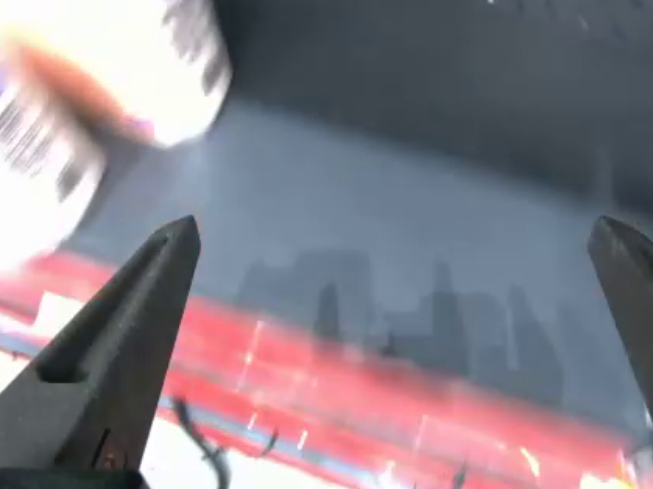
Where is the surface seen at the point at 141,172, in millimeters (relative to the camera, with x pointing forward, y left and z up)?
(333, 118, 46)

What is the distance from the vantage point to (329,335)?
28.1 cm

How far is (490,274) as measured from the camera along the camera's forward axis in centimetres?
29.7

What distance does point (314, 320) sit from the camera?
11.22 inches

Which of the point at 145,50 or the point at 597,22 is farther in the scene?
the point at 597,22

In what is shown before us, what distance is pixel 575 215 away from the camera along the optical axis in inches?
12.44

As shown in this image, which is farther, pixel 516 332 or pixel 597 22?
pixel 597 22

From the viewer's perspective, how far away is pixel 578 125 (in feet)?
1.148

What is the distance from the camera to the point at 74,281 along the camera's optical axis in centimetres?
30.9

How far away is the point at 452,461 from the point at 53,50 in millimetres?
308

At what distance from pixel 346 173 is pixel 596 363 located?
183mm

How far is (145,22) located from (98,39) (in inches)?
1.21

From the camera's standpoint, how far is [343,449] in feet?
0.905

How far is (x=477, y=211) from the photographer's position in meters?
0.317

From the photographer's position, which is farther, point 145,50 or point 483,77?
point 483,77

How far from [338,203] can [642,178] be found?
20.3 cm

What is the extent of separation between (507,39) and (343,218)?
0.664 feet

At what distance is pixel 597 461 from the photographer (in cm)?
25.8

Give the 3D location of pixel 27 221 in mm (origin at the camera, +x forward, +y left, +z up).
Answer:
(293, 166, 12)

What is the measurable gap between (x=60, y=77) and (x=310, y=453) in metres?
0.259

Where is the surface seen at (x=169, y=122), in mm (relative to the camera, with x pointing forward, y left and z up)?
(330, 99, 77)
